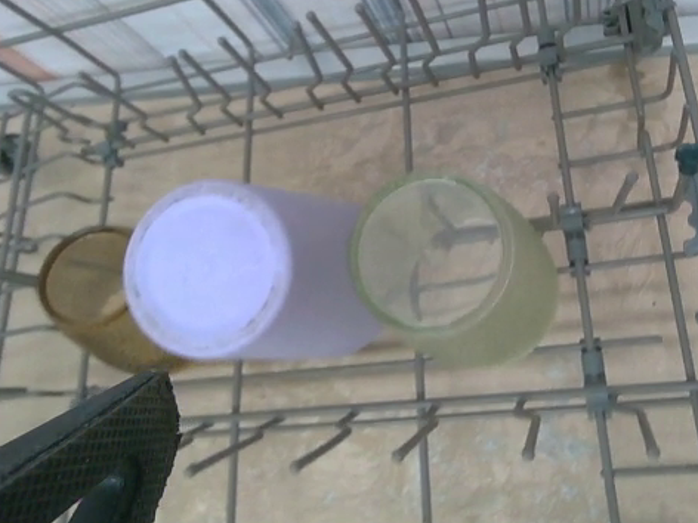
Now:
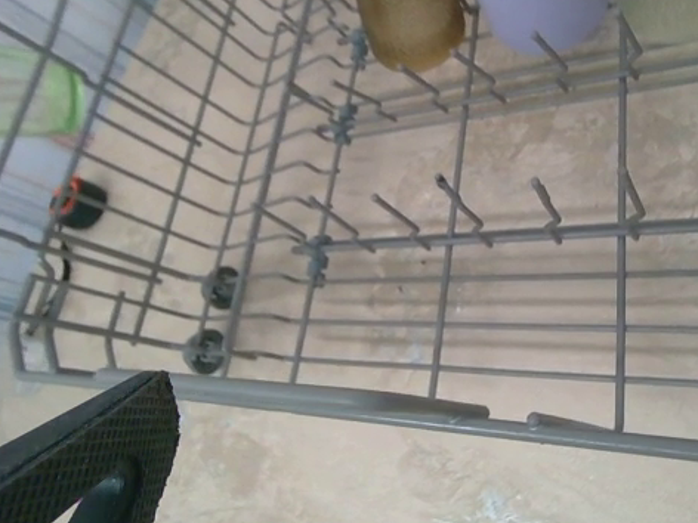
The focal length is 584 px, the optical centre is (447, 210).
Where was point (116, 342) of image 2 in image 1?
out of view
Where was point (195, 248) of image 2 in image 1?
out of view
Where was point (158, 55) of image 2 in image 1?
out of view
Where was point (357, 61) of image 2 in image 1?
hidden
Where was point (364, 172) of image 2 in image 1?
hidden
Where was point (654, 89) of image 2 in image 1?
[459, 379]
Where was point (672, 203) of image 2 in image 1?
out of view
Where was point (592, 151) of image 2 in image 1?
[395, 459]
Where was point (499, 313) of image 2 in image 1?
out of view
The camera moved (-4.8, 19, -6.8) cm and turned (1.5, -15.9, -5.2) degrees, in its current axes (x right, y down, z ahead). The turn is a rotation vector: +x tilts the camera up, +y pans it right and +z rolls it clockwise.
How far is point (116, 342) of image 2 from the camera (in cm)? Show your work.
Same point in image 1: out of view, so can't triangulate
Depth by eye ≈ 55.1 cm
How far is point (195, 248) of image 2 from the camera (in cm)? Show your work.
Same point in image 1: out of view, so can't triangulate
Depth by eye ≈ 54.6 cm
